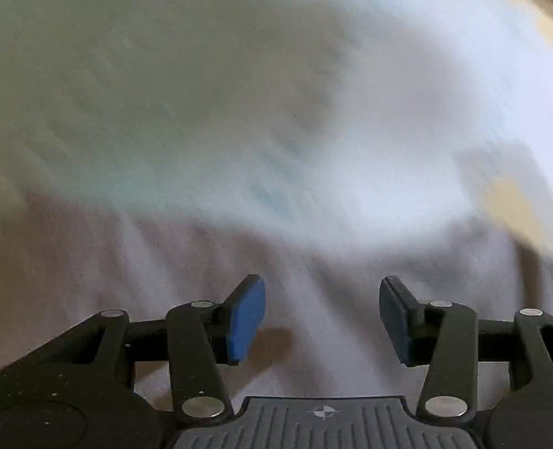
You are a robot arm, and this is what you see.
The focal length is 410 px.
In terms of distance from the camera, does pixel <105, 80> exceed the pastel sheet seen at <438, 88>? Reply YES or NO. NO.
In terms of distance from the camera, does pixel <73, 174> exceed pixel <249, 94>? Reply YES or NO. NO.
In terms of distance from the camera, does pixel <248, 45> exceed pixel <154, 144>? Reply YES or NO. YES.
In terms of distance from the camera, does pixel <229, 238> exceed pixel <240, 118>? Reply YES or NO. NO.
